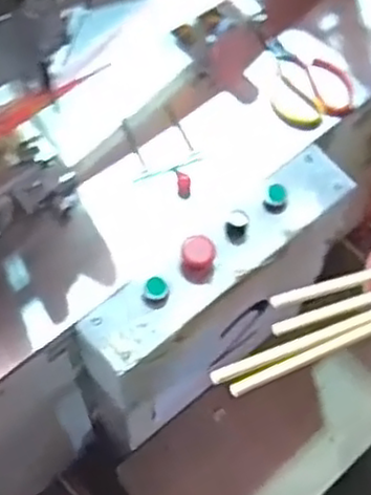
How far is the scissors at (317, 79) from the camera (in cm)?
91.1
